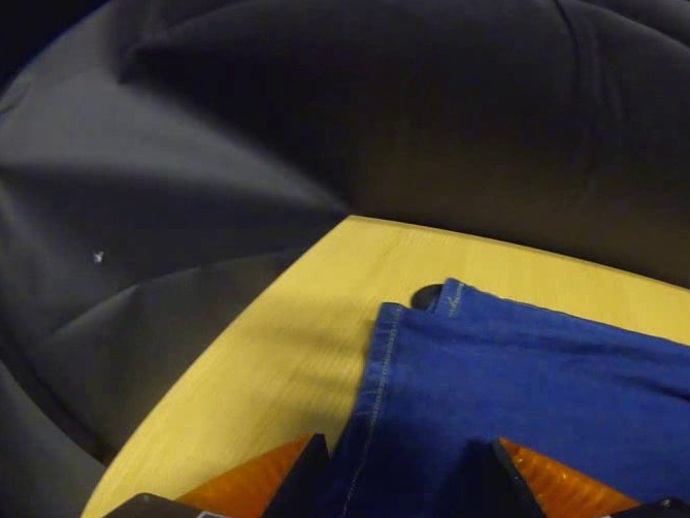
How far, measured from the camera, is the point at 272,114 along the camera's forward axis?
285mm

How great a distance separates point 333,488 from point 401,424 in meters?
0.056

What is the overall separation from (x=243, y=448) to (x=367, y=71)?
12.06 inches

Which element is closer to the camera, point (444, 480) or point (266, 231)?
point (444, 480)

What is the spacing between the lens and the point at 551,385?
16.4 cm

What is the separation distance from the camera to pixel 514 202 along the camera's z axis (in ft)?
0.901

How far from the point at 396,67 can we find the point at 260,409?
286 millimetres

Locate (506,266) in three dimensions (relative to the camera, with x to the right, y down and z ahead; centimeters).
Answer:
(15.2, 0.5, 28.5)

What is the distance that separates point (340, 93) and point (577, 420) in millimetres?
325

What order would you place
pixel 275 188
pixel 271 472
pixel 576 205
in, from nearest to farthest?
pixel 271 472 → pixel 576 205 → pixel 275 188

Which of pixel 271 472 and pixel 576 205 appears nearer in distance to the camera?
pixel 271 472

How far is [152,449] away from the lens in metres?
0.153

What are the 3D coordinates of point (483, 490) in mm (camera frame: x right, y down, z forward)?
(64, 131, 115)

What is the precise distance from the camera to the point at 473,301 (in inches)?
8.66

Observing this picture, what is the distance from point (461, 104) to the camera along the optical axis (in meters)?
0.219

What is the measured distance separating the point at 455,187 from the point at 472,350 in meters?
0.174

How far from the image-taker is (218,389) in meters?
0.195

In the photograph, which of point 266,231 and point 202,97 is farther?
point 266,231

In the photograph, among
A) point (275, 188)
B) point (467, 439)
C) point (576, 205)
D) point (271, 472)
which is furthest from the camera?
point (275, 188)

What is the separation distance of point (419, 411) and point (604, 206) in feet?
0.835

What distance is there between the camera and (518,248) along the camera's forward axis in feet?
1.022

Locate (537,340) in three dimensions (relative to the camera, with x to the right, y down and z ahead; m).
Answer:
(0.129, 0.060, 0.188)

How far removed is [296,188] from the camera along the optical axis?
0.354 m
